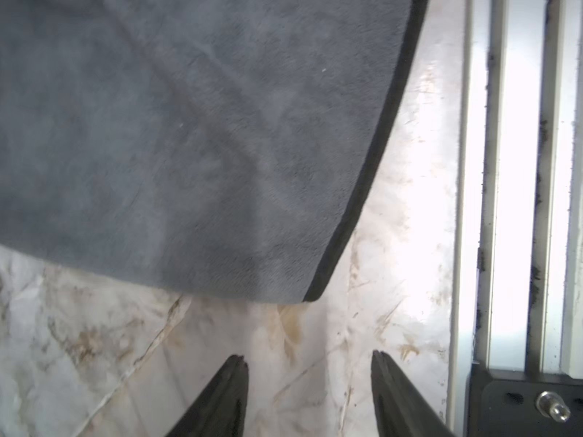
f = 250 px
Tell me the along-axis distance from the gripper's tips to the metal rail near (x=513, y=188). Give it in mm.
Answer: Approx. 73 mm.
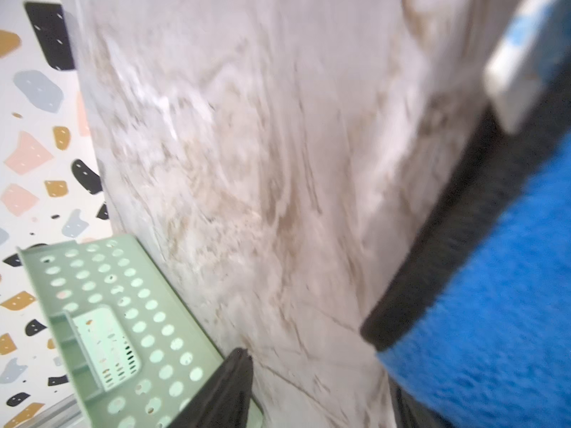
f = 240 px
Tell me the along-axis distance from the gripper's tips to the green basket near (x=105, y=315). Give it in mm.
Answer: Approx. 82 mm.
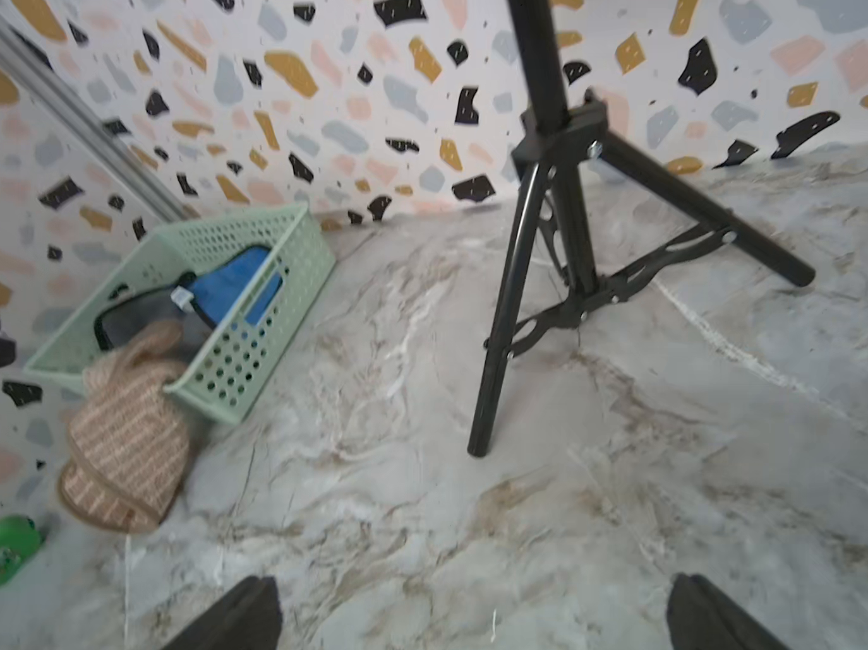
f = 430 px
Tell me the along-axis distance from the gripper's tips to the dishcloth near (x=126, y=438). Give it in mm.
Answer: Approx. 254 mm.
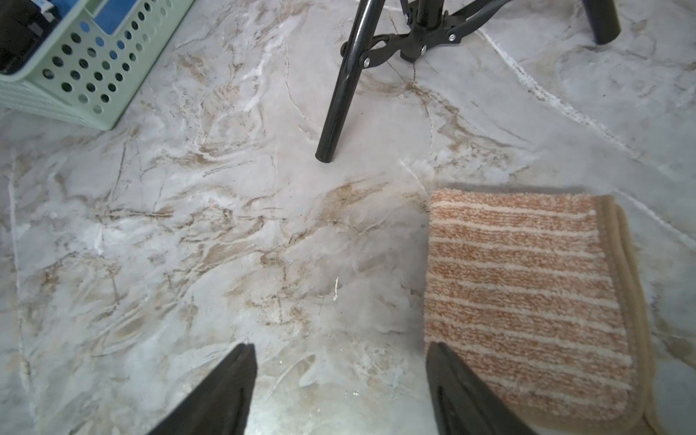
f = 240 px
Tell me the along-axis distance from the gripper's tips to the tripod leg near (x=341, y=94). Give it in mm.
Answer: Approx. 146 mm.
